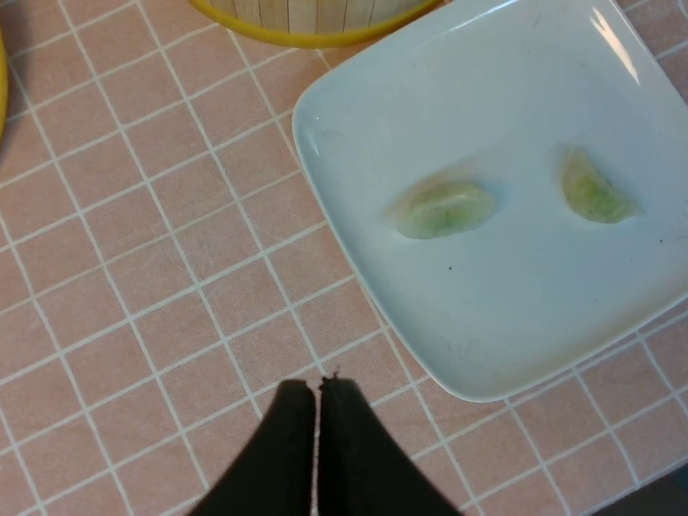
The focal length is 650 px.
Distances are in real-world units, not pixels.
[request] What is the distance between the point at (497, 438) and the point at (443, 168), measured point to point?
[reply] 176 mm
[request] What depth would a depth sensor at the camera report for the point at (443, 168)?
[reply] 432 mm
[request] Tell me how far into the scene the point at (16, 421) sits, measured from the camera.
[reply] 390 mm
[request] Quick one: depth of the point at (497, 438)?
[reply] 412 mm
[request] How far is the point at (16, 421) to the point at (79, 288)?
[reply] 90 mm
